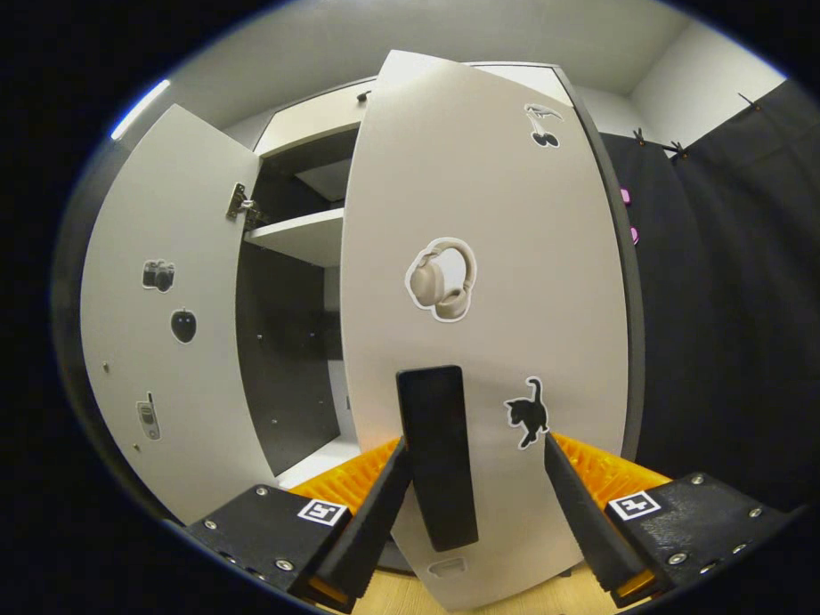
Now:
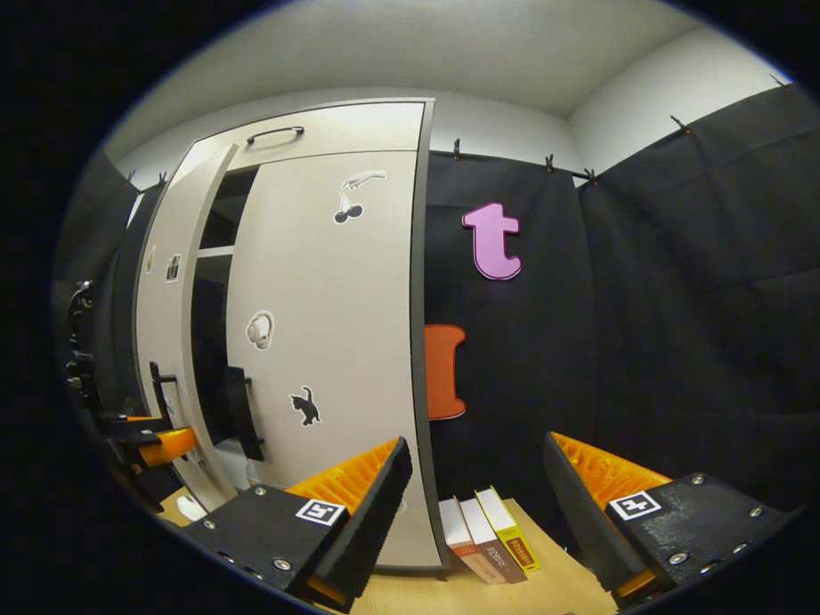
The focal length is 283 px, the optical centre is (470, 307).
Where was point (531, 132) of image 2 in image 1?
[601, 108]
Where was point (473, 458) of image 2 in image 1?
hidden
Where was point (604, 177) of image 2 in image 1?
[692, 150]
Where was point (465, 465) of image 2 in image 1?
hidden
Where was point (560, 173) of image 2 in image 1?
[651, 146]
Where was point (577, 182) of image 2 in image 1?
[668, 155]
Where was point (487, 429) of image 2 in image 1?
hidden
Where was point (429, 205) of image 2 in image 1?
hidden
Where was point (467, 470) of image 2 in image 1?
hidden
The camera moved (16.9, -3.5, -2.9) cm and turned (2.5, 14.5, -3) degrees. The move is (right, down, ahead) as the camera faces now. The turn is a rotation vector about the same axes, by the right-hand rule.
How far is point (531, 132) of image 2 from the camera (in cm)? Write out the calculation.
Match in image 1: (601, 108)
Lens distortion: too large to triangulate
Estimated depth ≈ 146.2 cm
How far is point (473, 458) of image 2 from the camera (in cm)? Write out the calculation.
Match in image 1: hidden, so can't triangulate
Estimated depth ≈ 75.4 cm
